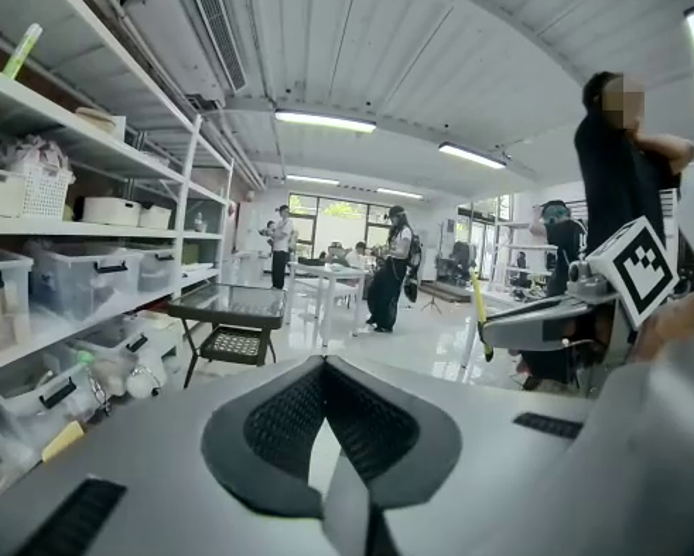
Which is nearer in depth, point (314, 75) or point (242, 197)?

point (314, 75)

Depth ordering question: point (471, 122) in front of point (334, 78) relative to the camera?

no

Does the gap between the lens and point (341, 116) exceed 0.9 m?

yes

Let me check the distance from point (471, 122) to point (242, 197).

4.66 m

